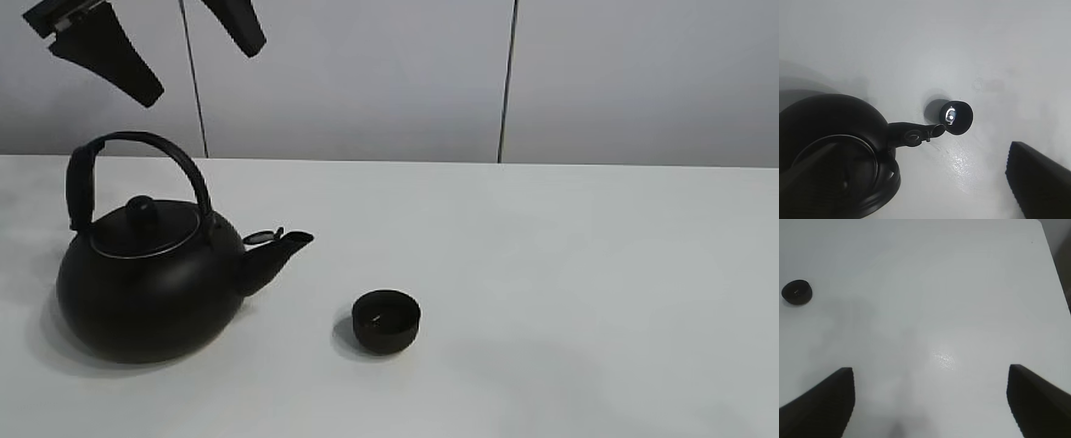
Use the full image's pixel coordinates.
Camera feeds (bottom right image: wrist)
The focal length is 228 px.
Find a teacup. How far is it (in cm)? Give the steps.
Position in the image: (797, 292)
Edges: (788, 282), (807, 302)
Size in pixels = sqrt((807 - 788)^2 + (302 - 282)^2) = 28 px
Real size: about 5.0 cm
Distance = focal length * real size / size in pixels = 228 * 5.0 / 28 = 40.7 cm
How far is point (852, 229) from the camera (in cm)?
51.4
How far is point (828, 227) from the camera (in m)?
0.515
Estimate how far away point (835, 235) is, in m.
0.503
